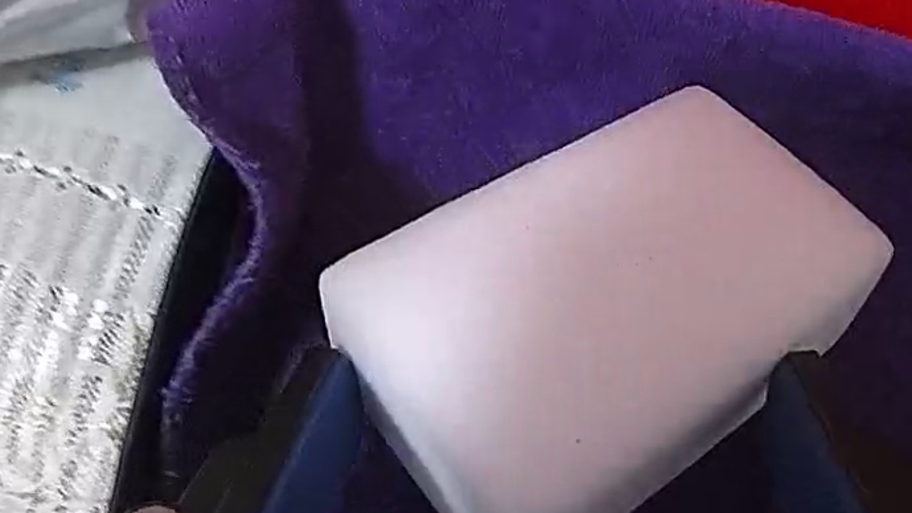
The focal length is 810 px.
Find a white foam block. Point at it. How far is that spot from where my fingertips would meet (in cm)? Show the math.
Where the fingertips would meet: pixel (562, 370), depth ≈ 13.1 cm
White foam block: pixel (572, 328), depth ≈ 11.4 cm
Ahead = object depth − fingertip depth = 11.4 − 13.1 = -1.7 cm
Right of the fingertips ≈ 0.2 cm
Down from the fingertips ≈ -1.1 cm
Distance = √(ahead² + right² + down²) = √((-1.7)² + 0.2² + (-1.1)²) = 2.0 cm
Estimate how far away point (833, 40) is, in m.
0.17
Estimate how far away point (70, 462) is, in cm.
13.0
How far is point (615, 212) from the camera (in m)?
0.12
